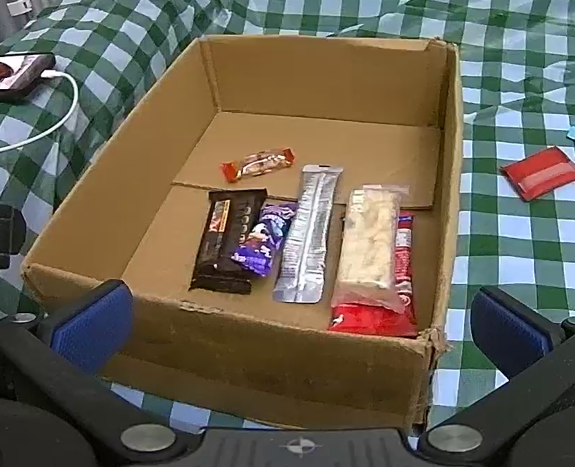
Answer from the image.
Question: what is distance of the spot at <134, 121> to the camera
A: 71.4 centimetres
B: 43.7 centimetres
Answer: B: 43.7 centimetres

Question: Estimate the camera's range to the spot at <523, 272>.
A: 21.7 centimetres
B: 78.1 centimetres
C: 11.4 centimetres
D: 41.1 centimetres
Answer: D: 41.1 centimetres

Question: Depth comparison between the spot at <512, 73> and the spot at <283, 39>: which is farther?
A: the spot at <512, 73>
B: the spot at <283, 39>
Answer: A: the spot at <512, 73>

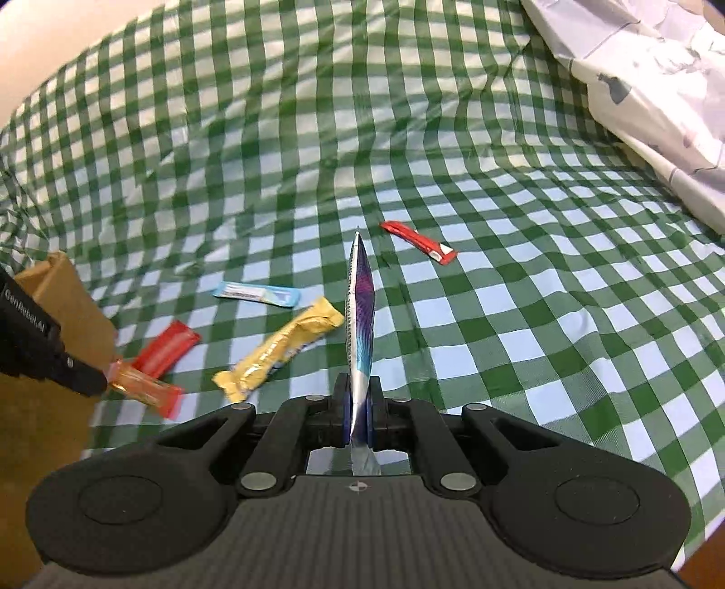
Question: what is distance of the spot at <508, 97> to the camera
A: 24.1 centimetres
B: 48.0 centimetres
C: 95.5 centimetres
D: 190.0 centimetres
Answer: B: 48.0 centimetres

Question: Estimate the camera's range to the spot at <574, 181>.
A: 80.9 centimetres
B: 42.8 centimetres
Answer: B: 42.8 centimetres

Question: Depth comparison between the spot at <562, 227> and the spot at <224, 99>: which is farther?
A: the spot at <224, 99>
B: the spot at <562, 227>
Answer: A: the spot at <224, 99>

